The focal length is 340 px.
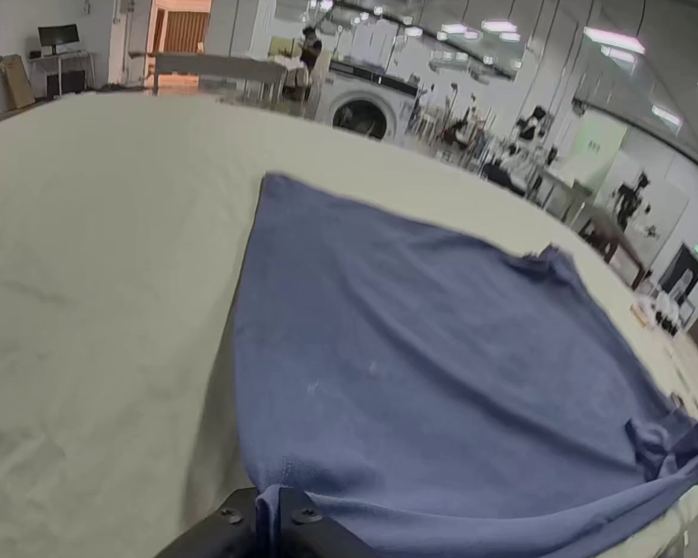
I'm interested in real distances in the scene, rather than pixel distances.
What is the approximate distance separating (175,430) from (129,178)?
34.8cm

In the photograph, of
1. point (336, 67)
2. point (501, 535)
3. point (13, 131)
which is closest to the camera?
point (501, 535)

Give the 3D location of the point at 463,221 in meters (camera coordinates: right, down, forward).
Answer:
(0.217, -0.112, 0.625)

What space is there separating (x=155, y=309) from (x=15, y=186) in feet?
1.051

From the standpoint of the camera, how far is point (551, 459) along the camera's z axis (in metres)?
0.227

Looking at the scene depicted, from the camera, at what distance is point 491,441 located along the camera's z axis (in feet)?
0.740

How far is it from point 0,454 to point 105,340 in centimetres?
9.8

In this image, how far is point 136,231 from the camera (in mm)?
271

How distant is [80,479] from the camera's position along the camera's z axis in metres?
0.105

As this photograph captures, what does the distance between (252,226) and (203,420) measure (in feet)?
0.720

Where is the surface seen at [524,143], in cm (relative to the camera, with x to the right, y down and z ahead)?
(274.4, -213.5, 466.1)

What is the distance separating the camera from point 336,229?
38.7cm

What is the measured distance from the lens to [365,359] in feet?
0.788

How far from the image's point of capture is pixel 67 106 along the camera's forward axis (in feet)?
2.108

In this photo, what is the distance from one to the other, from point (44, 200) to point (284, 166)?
0.358 meters

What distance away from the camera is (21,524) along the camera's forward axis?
0.235ft

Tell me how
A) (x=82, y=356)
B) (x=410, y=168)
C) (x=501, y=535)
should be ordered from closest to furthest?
(x=501, y=535) → (x=82, y=356) → (x=410, y=168)

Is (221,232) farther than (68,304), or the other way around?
(221,232)

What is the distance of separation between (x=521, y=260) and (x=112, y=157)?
646 millimetres

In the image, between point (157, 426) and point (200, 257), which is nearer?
point (157, 426)

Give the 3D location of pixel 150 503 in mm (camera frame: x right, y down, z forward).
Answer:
(-89, 103, 113)

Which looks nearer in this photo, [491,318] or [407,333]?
[407,333]

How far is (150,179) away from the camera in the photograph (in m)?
0.369
